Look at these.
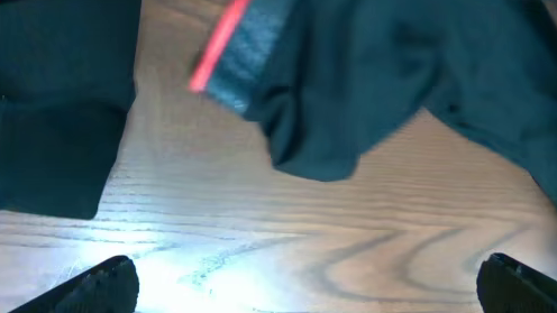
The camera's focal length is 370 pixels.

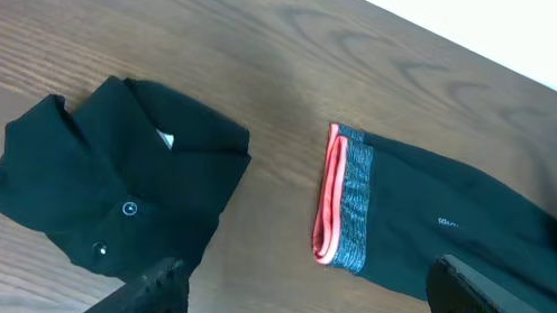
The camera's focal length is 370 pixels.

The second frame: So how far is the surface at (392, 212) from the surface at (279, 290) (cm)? 16.8 centimeters.
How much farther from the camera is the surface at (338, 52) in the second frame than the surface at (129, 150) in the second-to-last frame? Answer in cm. 24.0 centimeters.
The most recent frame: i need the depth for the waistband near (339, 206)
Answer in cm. 42.0 centimeters.
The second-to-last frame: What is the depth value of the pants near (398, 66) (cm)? 35.6 centimeters.
